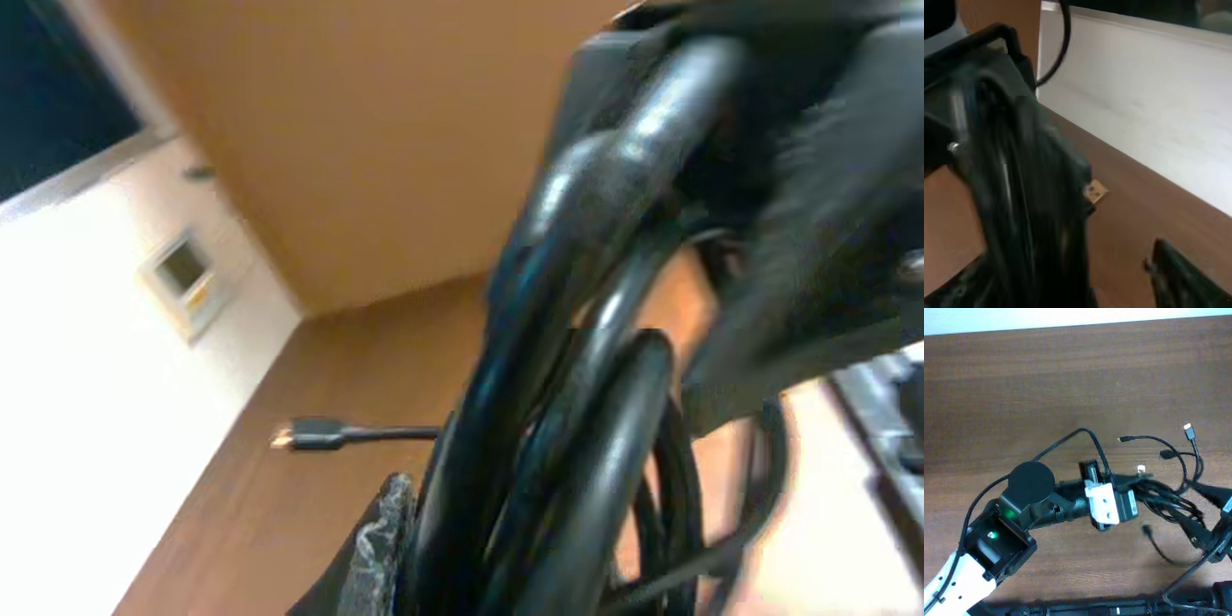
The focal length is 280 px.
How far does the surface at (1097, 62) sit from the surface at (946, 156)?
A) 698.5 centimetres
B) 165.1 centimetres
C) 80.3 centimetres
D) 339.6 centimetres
C
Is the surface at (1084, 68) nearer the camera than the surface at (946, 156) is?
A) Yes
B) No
B
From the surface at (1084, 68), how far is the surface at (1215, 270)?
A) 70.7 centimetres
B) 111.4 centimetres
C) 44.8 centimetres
A
